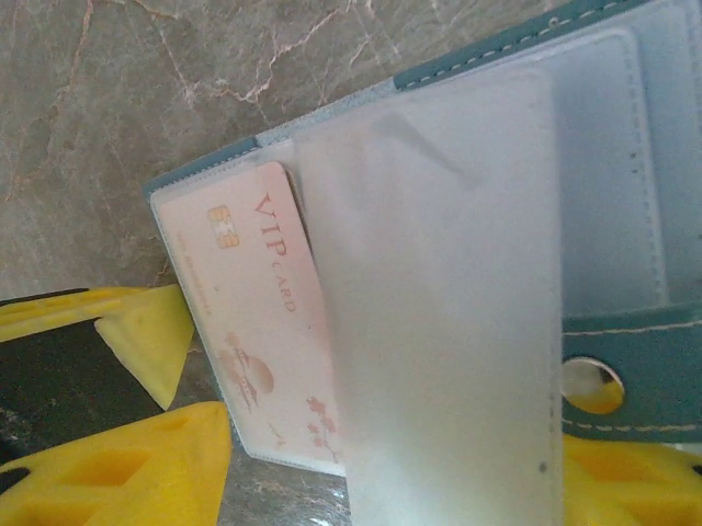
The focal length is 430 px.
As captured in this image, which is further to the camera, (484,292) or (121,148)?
(121,148)

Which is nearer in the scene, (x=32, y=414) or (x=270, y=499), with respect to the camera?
(x=32, y=414)

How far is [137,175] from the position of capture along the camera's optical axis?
0.153 m

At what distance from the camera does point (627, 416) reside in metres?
0.074

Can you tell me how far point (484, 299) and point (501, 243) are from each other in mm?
10

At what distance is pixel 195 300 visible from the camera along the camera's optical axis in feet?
0.449

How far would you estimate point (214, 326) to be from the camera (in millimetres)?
136

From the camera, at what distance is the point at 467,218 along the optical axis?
74 millimetres

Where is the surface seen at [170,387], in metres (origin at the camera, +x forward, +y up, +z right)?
(0.134, -0.040, -0.058)

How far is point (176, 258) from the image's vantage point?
0.446 ft

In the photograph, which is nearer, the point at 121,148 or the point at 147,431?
the point at 147,431

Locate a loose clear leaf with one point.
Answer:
(440, 307)

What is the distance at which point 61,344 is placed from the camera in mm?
112

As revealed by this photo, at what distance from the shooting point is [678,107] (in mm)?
64

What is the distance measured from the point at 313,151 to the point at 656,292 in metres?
0.069

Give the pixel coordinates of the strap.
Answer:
(647,374)

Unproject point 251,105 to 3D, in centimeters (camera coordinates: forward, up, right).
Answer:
(11.3, 4.1, -2.7)

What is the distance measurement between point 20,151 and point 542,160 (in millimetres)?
233
